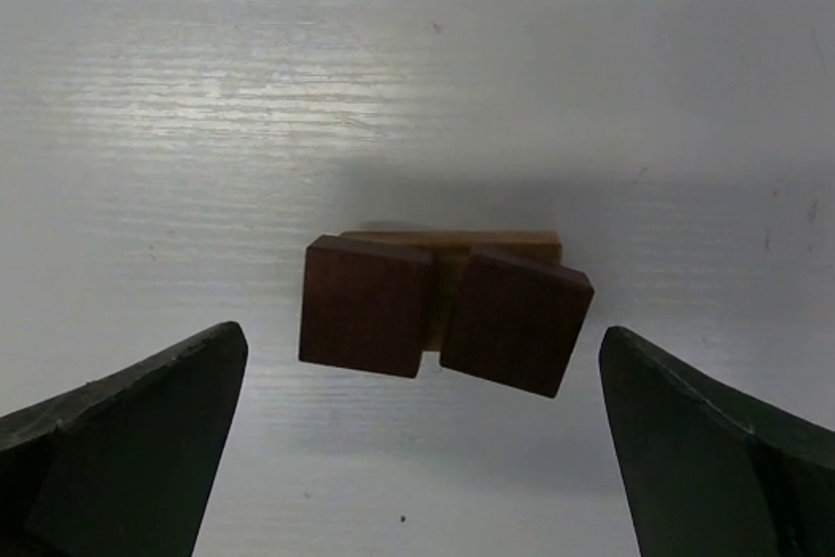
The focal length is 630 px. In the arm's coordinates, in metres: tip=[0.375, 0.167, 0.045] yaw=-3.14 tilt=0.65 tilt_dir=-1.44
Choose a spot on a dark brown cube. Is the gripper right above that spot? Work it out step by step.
Dark brown cube: at (519, 306)
Spot straight below the gripper: (419, 339)
Gap right in the picture ≈ 0.024 m
Gap up in the picture ≈ 0.009 m
Picture right, in the arm's axes = (cos(yaw), sin(yaw)) = (cos(-3.14), sin(-3.14)) = (-1.000, -0.002)
Picture up, in the arm's axes = (-sin(yaw), cos(yaw)) = (0.002, -1.000)
Move = gap right * picture right + gap up * picture up = 0.024 * (-1.000, -0.002) + 0.009 * (0.002, -1.000) = (-0.024, -0.009) m
Target = tip + move = (0.375, 0.167) + (-0.024, -0.009) = (0.351, 0.158) m
Length of the move = sqrt((-0.024)^2 + (-0.009)^2) = 0.026 m
Lined up (within 0.02 m)? 0.026 >= 0.02, so no
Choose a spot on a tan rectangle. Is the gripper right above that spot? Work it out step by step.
Tan rectangle: at (452, 245)
Spot straight below the gripper: (419, 339)
Gap right in the picture ≈ 0.006 m
Gap up in the picture ≈ 0.020 m
Picture right, in the arm's axes = (cos(yaw), sin(yaw)) = (cos(-3.14), sin(-3.14)) = (-1.000, -0.002)
Picture up, in the arm's axes = (-sin(yaw), cos(yaw)) = (0.002, -1.000)
Move = gap right * picture right + gap up * picture up = 0.006 * (-1.000, -0.002) + 0.020 * (0.002, -1.000) = (-0.006, -0.020) m
Target = tip + move = (0.375, 0.167) + (-0.006, -0.020) = (0.369, 0.147) m
Length of the move = sqrt((-0.006)^2 + (-0.020)^2) = 0.021 m
Lined up (within 0.02 m)? 0.021 >= 0.02, so no
